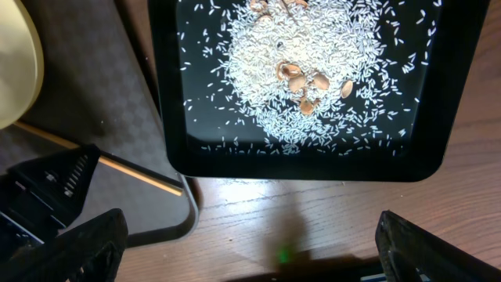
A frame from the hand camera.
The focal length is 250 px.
Q1. From the gripper's perspective, how far above or below its aim is the pale yellow plate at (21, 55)? Measure in centimetres.
A1. 4.2 cm up.

Q2. You're trying to reach the pale yellow plate. Move left or right?
A2. Left.

Q3. How far forward must the end effector still travel before its fingertips come level with the pale yellow plate? Measure in centimetres.
A3. 20.8 cm.

